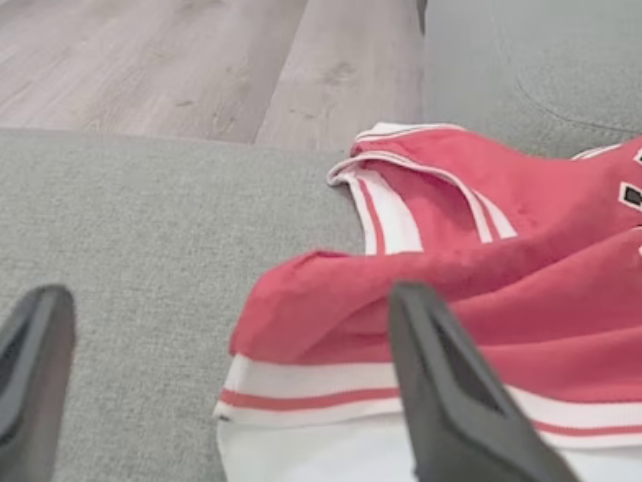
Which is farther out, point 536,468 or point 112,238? Point 112,238
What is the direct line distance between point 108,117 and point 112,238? 106.0 centimeters
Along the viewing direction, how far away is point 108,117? 132.4 centimeters
